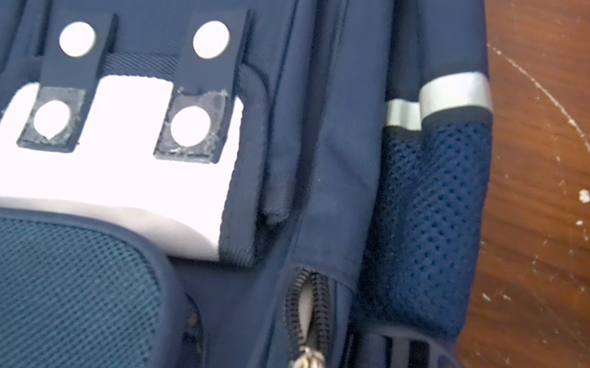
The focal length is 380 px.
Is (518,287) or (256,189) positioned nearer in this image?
(256,189)

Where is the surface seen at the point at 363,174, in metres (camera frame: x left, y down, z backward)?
(-0.021, -0.002, -0.118)

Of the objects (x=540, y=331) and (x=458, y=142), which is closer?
(x=458, y=142)

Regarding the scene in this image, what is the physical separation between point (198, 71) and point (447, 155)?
0.089 metres

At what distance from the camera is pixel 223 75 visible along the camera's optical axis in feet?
0.433

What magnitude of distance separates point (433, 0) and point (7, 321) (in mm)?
167

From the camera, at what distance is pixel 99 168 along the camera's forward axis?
0.123m

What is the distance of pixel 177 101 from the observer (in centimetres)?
13.1

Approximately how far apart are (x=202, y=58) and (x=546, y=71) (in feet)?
0.622

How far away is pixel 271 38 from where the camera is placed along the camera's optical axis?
0.458ft

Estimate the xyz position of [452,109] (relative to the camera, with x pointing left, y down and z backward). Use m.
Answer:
(-0.054, -0.023, -0.132)

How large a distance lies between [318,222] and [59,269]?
7.3cm

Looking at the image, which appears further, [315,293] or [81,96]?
[81,96]

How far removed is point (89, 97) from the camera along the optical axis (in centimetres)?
13.5

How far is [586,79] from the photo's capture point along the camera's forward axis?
0.211 metres

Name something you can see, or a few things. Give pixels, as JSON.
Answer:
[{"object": "mesh side pocket", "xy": [429, 218]}]

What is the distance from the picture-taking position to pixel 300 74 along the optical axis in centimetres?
13.2

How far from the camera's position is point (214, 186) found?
0.118 m
